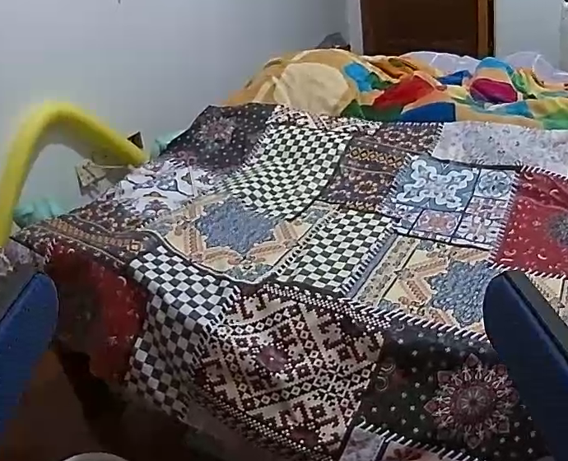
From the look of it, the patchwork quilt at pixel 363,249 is 2.4 ft from the camera.
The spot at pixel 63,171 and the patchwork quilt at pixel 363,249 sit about 3.8 ft from each other.
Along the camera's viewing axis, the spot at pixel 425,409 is 1.8 ft out.
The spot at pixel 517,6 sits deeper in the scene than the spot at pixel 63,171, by 1.9 ft.
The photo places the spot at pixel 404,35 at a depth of 10.0 ft.
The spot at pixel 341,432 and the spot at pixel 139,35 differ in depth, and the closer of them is the spot at pixel 341,432.
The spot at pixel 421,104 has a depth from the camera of 3.3 ft.
